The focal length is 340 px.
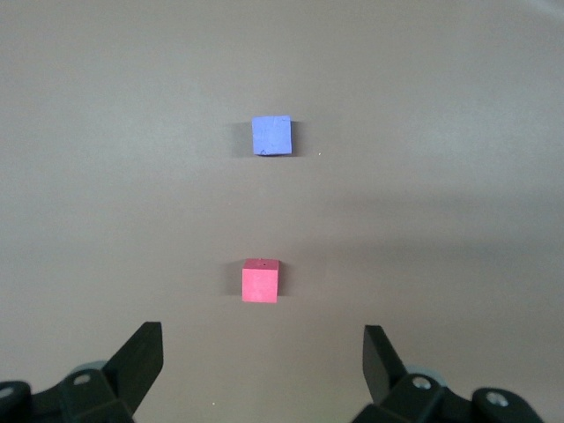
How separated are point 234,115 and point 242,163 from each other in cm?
8.3

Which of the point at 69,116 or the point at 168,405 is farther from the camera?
the point at 168,405

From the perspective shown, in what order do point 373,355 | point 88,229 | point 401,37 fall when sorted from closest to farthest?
1. point 373,355
2. point 401,37
3. point 88,229

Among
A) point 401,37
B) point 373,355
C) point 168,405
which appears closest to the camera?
point 373,355

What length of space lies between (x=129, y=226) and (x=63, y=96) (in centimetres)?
25.2

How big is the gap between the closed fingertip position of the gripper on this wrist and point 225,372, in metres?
0.58

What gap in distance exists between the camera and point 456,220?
62.1 cm

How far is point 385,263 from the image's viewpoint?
635 millimetres

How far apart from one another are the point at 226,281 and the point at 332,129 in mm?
340

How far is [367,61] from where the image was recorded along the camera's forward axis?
579 millimetres

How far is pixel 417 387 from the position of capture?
0.10 m

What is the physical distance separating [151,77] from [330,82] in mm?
309

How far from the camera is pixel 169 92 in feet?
1.94

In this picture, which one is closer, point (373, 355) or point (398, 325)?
point (373, 355)

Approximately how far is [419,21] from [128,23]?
492mm

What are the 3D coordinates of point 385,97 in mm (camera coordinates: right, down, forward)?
(174, -204, 589)

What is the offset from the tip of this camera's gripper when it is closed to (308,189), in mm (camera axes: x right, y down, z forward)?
(54, -108, 451)

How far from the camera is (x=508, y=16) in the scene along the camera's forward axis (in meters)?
0.57

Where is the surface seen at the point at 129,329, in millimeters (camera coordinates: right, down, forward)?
(-304, 222, 662)

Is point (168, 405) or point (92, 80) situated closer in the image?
point (92, 80)

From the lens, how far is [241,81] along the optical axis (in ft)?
1.92

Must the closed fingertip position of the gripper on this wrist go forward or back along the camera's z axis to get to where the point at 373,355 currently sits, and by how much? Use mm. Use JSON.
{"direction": "back", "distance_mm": 28}

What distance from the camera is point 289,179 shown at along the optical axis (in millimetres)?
612

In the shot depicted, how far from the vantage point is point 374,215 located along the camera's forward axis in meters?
0.62

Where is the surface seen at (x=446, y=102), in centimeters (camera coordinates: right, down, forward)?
(28.0, -19.6, 58.9)

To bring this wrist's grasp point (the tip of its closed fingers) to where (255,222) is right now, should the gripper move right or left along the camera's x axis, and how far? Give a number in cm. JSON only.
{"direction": "left", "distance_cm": 4.4}

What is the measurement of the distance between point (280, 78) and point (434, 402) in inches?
22.42
